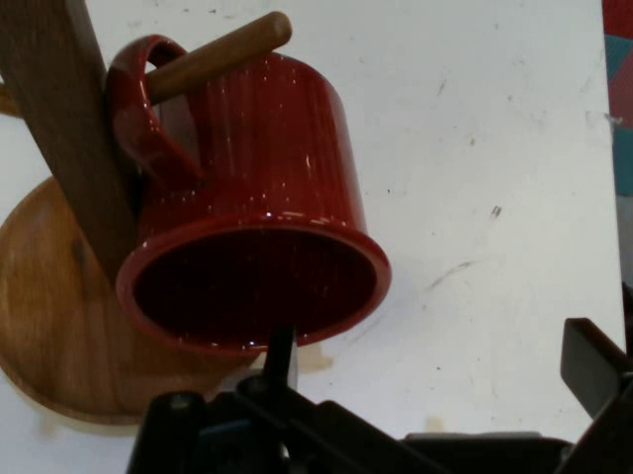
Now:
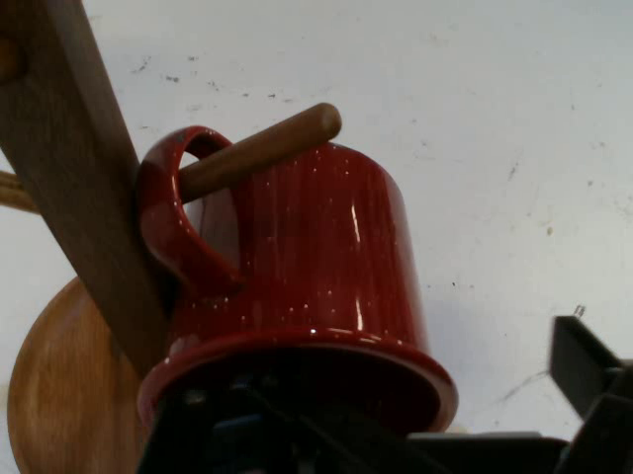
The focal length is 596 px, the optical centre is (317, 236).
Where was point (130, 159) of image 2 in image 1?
[100, 66]
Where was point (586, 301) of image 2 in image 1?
[502, 203]
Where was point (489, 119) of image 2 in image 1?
[421, 37]
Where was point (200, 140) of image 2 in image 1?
[159, 49]
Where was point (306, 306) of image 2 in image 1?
[264, 196]
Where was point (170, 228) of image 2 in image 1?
[141, 128]
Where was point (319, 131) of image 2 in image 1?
[274, 38]
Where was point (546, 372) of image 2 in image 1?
[466, 264]
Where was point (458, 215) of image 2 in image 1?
[393, 128]
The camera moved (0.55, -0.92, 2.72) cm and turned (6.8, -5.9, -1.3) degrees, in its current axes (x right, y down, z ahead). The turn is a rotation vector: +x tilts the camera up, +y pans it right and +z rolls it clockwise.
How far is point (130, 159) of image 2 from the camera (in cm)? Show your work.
Match in image 1: (100, 66)
Lens distortion: small
With the camera's turn undone = (100, 66) rotated by (-6.8, 5.9, 1.3) degrees = (175, 140)
Parallax in x = 175 - 130 = 45 px
Pixels from centre = 175 - 317 = -142 px
Depth = (focal length * move right - pixels from centre * move ahead) / parallax = (596 * 0.55 - (-142) * 2.72) / 45 = (327.8 - (-386.24)) / 45 = 714.04 / 45 = 15.9 cm
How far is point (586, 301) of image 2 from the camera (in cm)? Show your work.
Match in image 1: (502, 203)
Lens distortion: small
With the camera's turn undone = (502, 203) rotated by (-6.8, 5.9, 1.3) degrees = (572, 279)
Parallax in y = 279 - 301 = -22 px
Pixels from centre = 279 - 236 = 43 px
Depth = (focal length * move down - pixels from centre * move ahead) / parallax = (596 * (-0.92) - 43 * 2.72) / (-22) = (-548.32 - 116.96) / (-22) = -665.28 / (-22) = 30.2 cm
